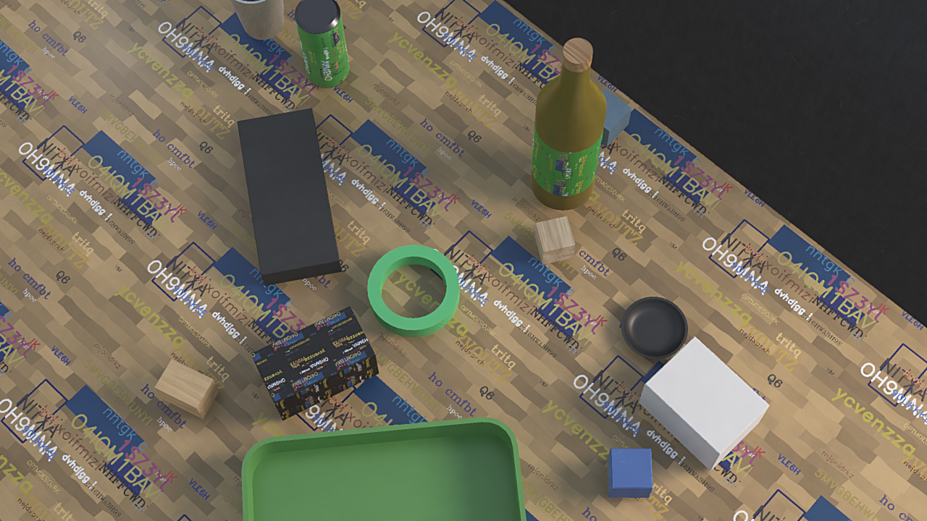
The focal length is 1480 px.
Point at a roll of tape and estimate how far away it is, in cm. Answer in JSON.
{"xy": [410, 258], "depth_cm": 170.6}
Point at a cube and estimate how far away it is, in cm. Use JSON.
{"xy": [555, 240], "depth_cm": 169.1}
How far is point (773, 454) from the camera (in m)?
1.631
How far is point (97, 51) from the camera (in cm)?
183.7
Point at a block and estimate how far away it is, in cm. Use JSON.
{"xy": [629, 473], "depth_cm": 157.9}
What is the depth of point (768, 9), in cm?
201.7
